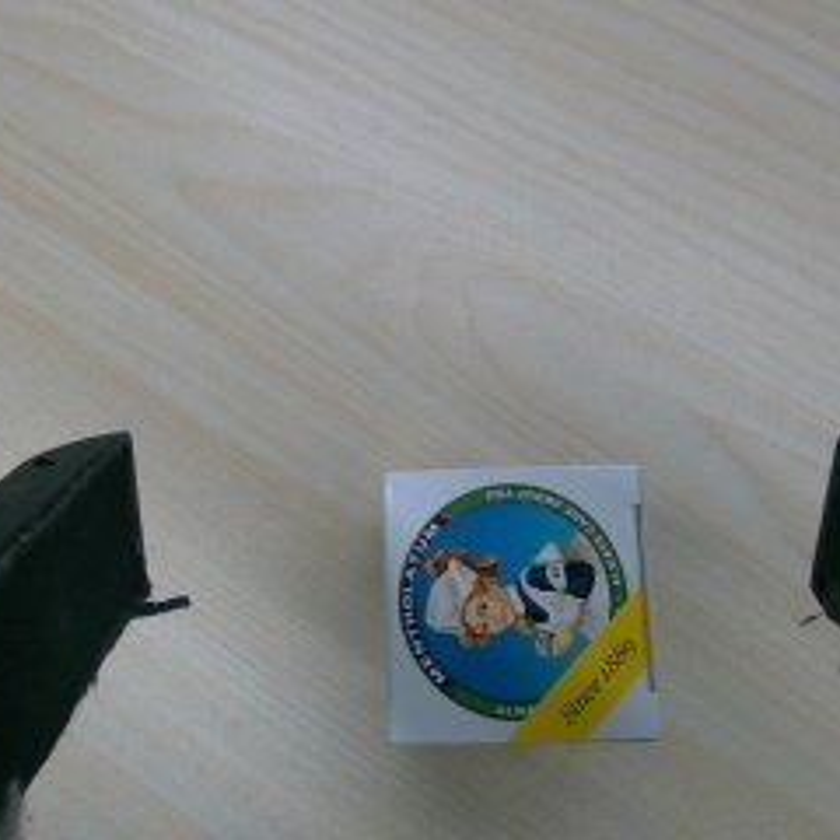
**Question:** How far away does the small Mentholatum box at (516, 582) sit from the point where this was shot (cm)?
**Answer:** The camera is 12.4 centimeters from the small Mentholatum box at (516, 582).

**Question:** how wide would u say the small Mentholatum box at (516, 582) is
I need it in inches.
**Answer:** I'd estimate 1.6 inches.

